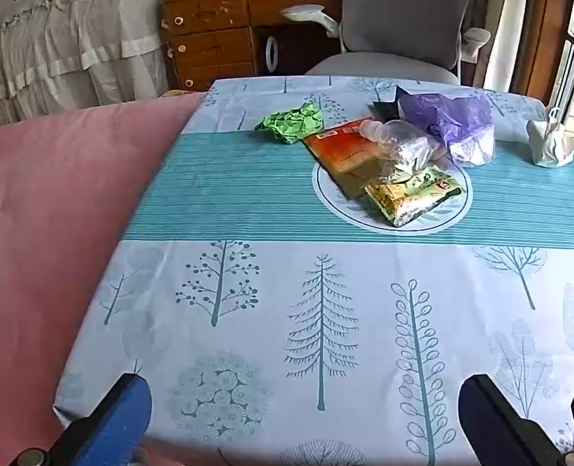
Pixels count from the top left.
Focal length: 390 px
From the viewpoint of this photo, the spot at pixel [260, 225] is 43.0cm away.
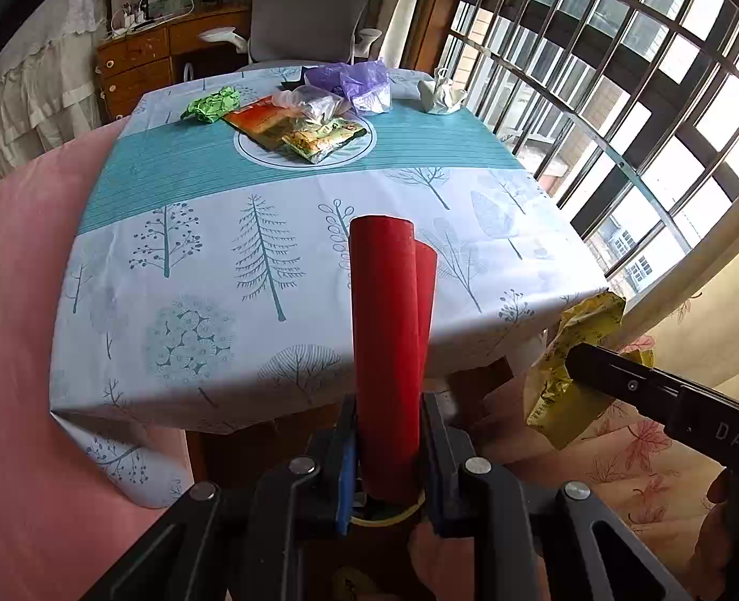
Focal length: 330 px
From the viewpoint of this photo, the spot at pixel [339, 363] is 25.9cm away.
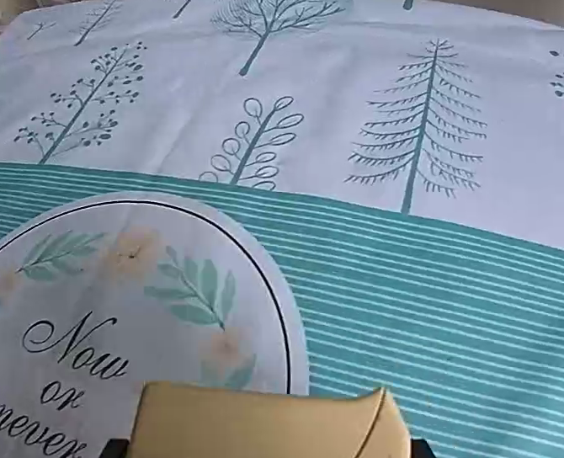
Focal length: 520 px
From the viewpoint of this photo, the spot at pixel [266, 46] is 31.2cm away.
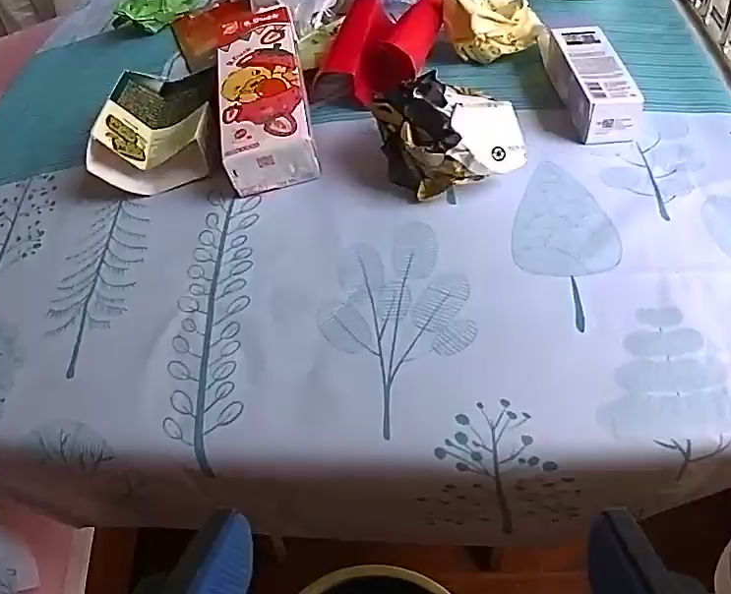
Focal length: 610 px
From the viewpoint of this photo, the spot at pixel [624, 161] is 32.8cm away.
